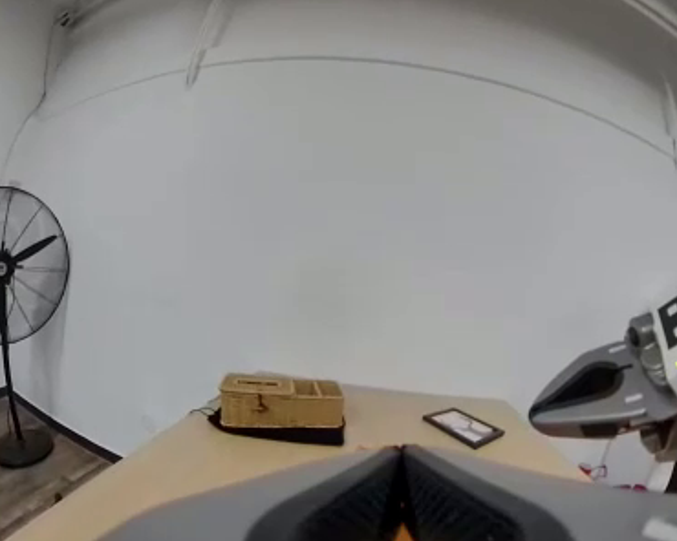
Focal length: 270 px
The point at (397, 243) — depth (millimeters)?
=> The camera is 991 mm from the point at (397, 243).
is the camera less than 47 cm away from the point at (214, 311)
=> no
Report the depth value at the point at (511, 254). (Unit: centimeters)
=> 91.8 cm from the camera.
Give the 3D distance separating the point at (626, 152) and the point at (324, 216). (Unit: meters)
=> Roughly 1.467 m.
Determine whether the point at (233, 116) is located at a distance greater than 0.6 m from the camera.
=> yes
